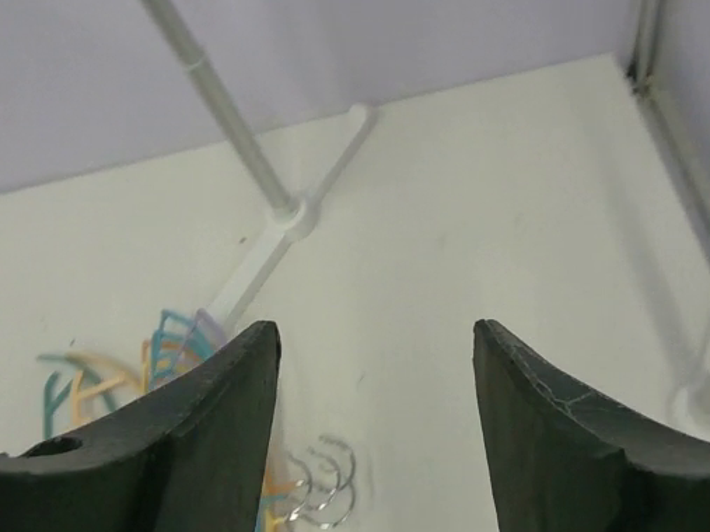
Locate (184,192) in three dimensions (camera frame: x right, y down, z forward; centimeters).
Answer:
(-23.0, -10.0, 83.2)

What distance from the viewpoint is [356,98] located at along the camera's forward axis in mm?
819

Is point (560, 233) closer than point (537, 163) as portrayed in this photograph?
Yes

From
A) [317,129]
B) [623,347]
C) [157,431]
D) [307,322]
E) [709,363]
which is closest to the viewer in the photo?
[157,431]

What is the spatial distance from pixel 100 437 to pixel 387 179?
0.687m

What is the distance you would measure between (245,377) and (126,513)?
0.051 metres

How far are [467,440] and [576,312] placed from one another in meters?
0.168

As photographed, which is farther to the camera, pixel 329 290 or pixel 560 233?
pixel 329 290

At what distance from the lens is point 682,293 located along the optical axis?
0.579 metres

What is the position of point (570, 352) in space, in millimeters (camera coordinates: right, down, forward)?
(210, 84, 579)

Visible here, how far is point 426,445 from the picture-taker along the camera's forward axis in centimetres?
57.0

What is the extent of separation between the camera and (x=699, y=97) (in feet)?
2.137

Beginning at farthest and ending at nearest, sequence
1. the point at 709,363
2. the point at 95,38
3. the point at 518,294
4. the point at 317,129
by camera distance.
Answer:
the point at 317,129 > the point at 95,38 > the point at 518,294 > the point at 709,363

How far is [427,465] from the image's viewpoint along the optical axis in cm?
56.1

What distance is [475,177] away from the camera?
28.21 inches

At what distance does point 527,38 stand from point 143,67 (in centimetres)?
48.2

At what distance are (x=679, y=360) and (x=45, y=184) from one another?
873 mm

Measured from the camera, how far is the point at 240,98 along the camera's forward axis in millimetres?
811

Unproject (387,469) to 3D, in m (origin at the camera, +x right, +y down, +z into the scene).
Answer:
(0.031, 0.192, 0.569)

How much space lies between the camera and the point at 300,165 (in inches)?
31.58

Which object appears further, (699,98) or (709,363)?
(699,98)

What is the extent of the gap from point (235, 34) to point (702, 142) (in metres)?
0.558

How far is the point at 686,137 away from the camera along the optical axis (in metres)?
0.700
